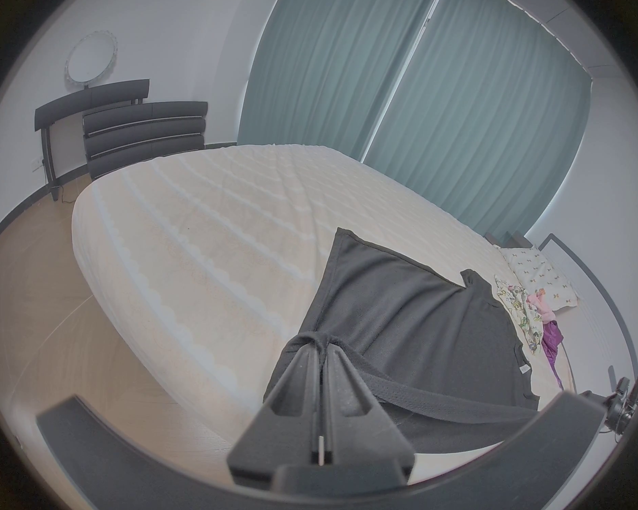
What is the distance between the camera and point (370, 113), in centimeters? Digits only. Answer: 125.3
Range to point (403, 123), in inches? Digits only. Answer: 46.8
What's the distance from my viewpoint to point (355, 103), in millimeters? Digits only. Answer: 1250
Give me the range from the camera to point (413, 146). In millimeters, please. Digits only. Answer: 1258
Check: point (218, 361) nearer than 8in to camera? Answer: yes
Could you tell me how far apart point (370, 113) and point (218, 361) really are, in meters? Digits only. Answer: 1.819
